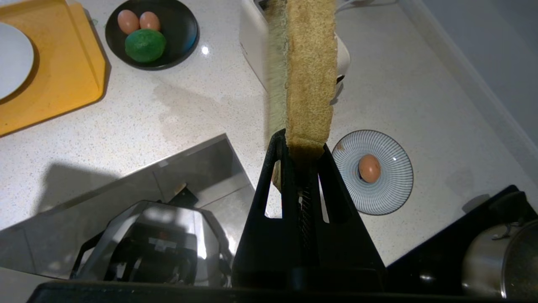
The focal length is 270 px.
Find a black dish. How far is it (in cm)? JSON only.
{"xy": [180, 30], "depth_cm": 63.7}
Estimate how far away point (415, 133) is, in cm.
63.3
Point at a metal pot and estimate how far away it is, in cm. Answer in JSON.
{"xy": [499, 272], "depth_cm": 44.2}
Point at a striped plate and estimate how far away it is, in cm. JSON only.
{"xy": [380, 197], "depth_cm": 57.0}
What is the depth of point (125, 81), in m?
0.593
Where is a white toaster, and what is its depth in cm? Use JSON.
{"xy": [253, 22], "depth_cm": 49.3}
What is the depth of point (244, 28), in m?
0.542
